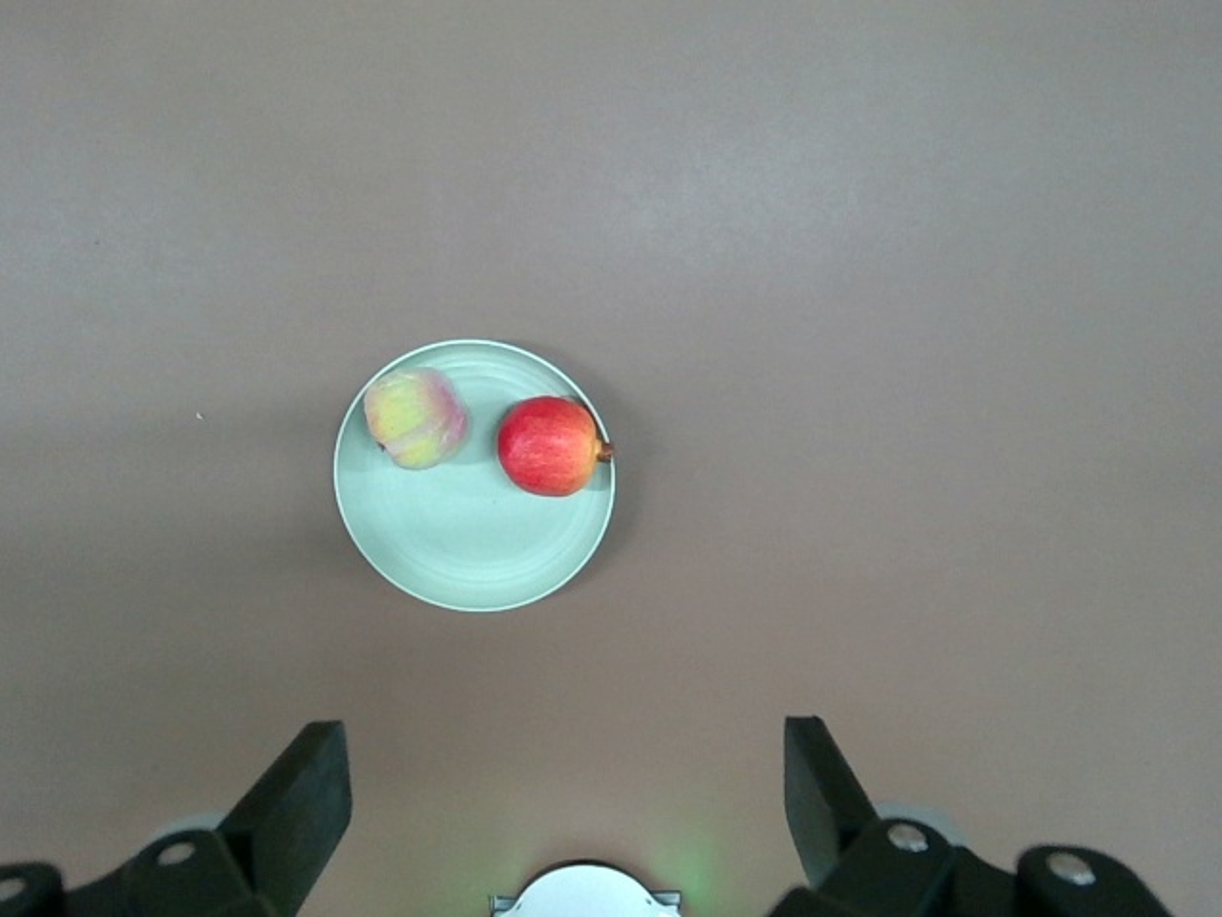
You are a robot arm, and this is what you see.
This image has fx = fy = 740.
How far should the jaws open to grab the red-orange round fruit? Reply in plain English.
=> The width across the red-orange round fruit works out to 7.9 centimetres.
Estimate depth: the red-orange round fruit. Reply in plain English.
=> Along the camera's viewing axis, the red-orange round fruit is 54.5 centimetres out.
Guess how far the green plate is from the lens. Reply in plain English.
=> From the lens, the green plate is about 62.2 centimetres away.
